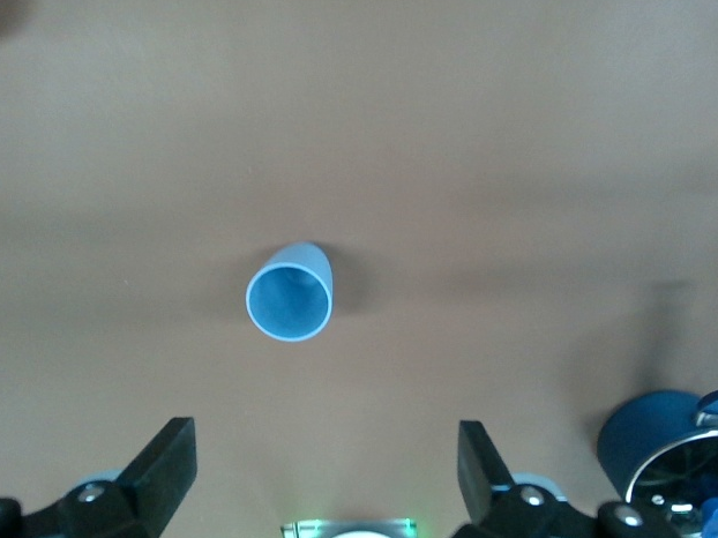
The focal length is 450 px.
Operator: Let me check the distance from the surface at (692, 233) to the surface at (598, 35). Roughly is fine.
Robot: 24 centimetres
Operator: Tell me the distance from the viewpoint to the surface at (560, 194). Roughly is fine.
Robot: 47 centimetres
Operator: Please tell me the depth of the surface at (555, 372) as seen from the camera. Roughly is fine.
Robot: 55 centimetres
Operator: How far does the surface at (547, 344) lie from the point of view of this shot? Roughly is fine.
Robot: 53 centimetres
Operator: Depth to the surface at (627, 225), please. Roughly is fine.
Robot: 48 centimetres
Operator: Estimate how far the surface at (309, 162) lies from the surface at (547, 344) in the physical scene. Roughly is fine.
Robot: 35 centimetres
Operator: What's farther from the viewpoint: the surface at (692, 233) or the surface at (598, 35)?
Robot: the surface at (692, 233)
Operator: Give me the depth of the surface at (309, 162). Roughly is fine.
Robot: 47 centimetres
